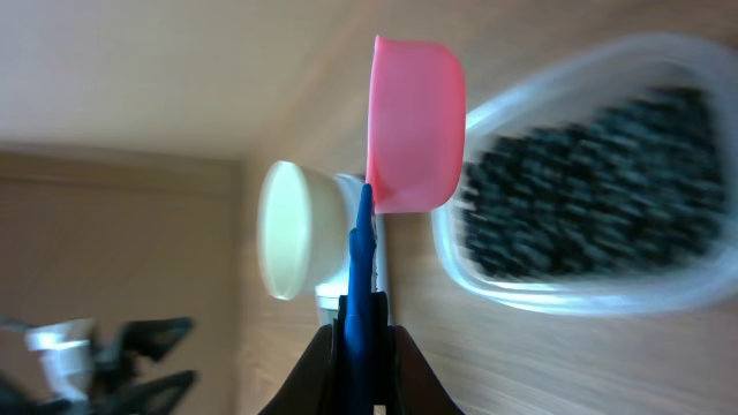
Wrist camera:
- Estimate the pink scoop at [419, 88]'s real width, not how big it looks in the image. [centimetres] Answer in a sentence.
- The pink scoop at [419, 88] measures 3.4 centimetres across.
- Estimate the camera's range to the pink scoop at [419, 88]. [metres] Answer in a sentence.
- Looking through the camera, the pink scoop at [419, 88] is about 0.131 metres away.
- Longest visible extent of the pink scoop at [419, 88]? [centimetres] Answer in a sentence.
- Lengthwise, the pink scoop at [419, 88] comes in at around 6.1 centimetres.
